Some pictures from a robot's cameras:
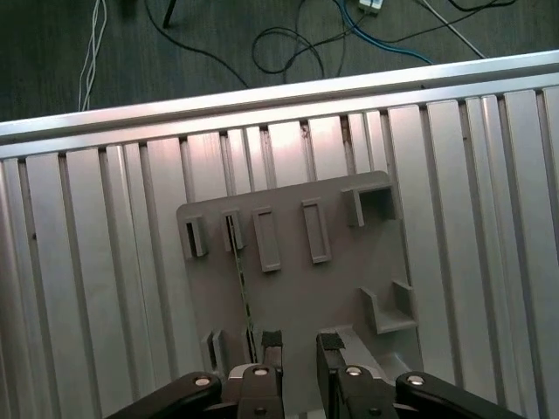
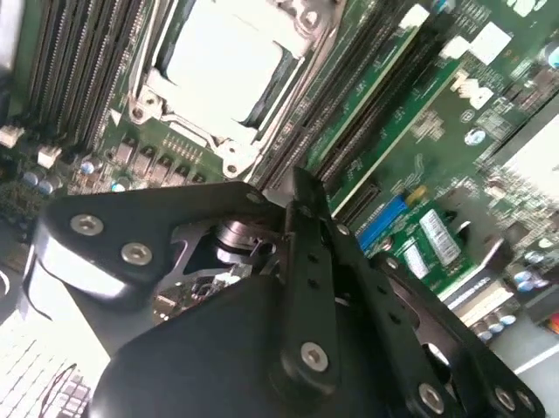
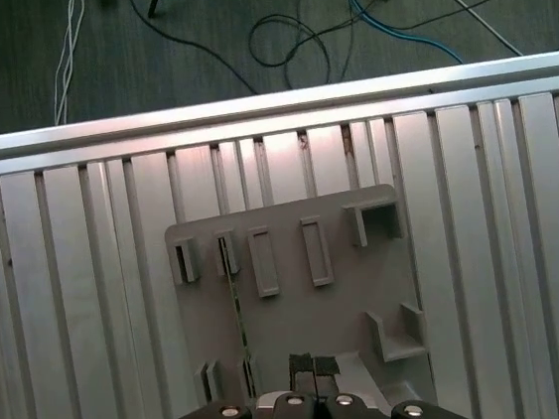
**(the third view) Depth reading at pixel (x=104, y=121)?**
Somewhere near 356 millimetres.

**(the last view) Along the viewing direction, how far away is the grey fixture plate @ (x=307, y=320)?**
Close to 343 millimetres.

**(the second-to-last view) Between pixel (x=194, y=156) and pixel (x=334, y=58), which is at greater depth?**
Pixel (x=194, y=156), I'd say.

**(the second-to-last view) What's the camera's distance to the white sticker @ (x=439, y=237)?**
I'd say 146 millimetres.

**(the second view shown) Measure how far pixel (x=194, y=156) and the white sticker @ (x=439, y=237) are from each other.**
Looks like 127 millimetres.

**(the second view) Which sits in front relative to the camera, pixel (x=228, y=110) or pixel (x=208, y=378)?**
Looks like pixel (x=208, y=378).

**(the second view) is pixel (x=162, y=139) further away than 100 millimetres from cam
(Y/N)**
Y

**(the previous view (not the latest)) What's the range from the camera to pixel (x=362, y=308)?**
The depth is 91 millimetres.

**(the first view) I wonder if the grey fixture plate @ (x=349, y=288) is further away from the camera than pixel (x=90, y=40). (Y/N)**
N

